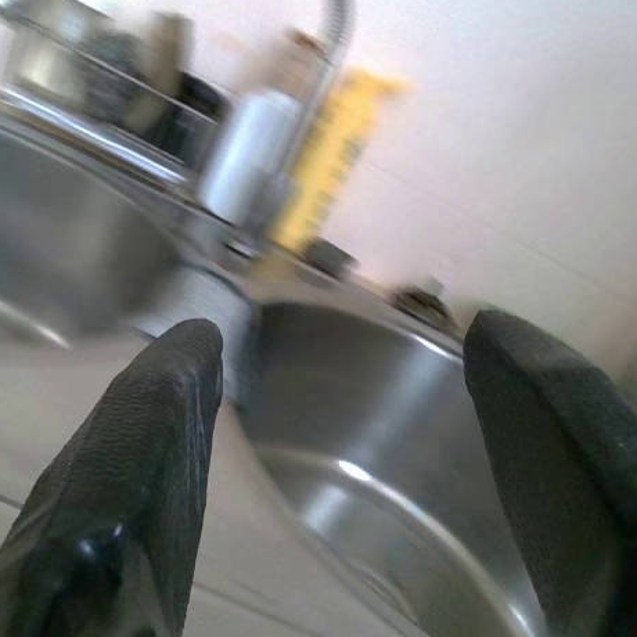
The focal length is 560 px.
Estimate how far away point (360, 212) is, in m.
0.60
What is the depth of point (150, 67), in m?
0.50
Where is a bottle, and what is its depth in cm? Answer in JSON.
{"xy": [342, 128], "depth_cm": 53.0}
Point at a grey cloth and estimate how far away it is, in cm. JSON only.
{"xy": [579, 457], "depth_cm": 6.3}
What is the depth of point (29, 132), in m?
0.50
